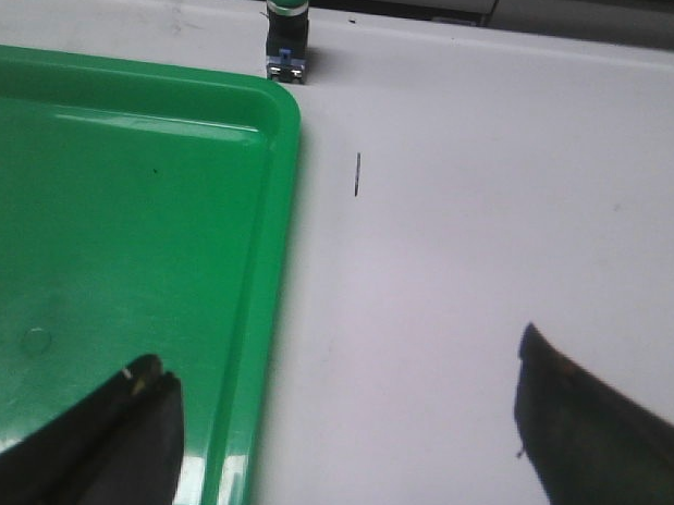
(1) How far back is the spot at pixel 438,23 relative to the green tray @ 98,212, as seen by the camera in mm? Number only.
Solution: 117
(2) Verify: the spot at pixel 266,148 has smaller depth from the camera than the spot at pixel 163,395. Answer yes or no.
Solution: No
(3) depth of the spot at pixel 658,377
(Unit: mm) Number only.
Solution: 330
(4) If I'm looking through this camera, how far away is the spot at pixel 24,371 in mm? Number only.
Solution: 295
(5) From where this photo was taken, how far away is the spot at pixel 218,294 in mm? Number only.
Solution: 326
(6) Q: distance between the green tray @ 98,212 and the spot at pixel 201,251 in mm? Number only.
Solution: 72
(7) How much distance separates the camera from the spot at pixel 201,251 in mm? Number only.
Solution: 338
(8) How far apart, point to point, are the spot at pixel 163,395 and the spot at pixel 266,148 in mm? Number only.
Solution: 293
